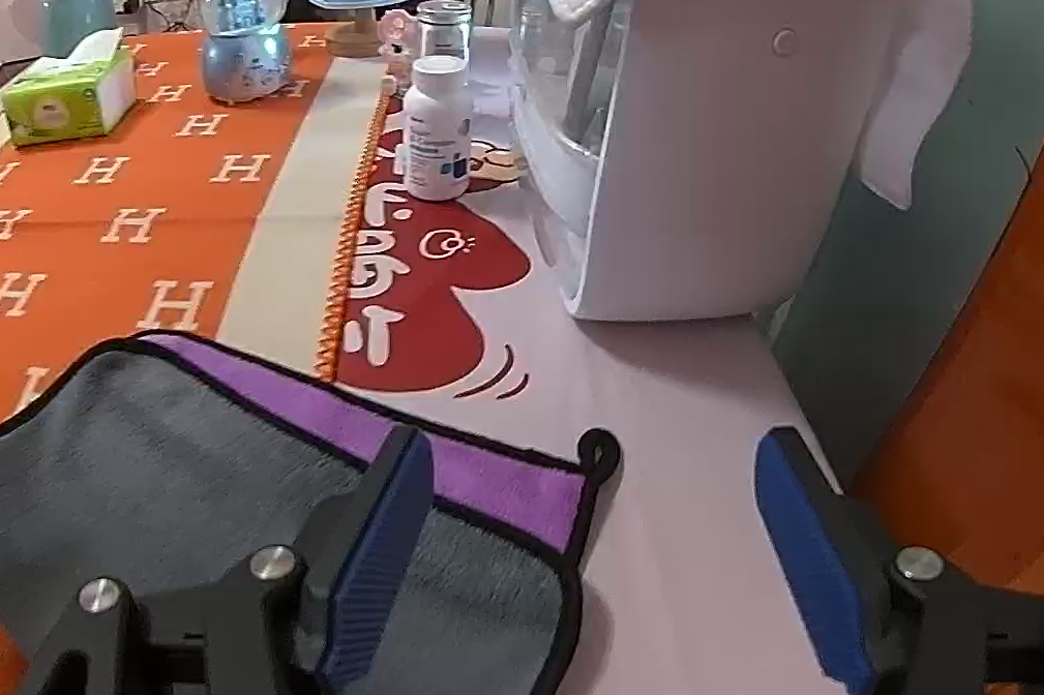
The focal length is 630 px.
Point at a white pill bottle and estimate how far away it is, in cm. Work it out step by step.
Pixel: (438, 98)
Endpoints: (406, 127), (470, 128)
Span in pixels = √((470 − 406)² + (128 − 127)²) = 64 px
True span ≈ 4.7 cm
Depth = focal length × true span / span in pixels = 630 × 4.7 / 64 = 46.3 cm
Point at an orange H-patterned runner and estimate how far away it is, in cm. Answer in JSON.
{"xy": [185, 229], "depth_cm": 39.3}
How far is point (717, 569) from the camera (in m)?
0.259
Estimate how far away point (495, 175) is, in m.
0.509
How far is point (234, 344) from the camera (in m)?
0.318
